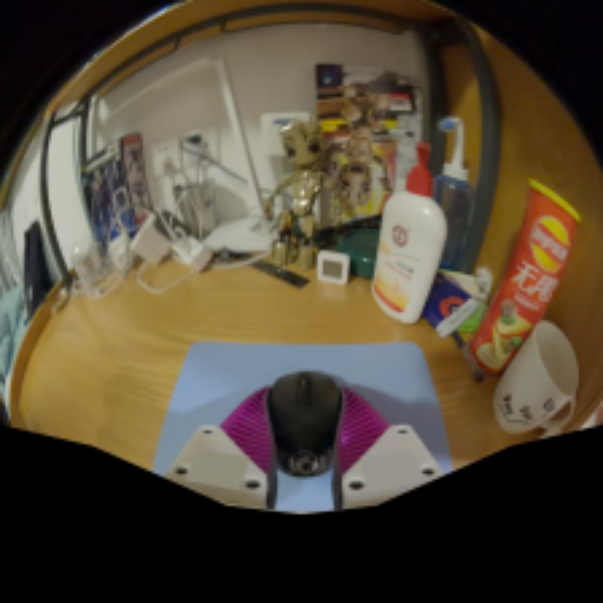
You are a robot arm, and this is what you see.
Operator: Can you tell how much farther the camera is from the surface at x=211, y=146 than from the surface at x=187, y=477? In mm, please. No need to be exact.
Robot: 332
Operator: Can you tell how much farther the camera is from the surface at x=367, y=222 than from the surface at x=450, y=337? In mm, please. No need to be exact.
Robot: 179
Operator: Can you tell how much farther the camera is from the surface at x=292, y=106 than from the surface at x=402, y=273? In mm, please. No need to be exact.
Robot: 108
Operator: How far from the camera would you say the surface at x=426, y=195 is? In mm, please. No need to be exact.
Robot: 183
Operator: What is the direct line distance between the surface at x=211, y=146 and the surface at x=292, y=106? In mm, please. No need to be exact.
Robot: 188
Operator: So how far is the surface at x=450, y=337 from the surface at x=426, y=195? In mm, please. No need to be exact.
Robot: 170
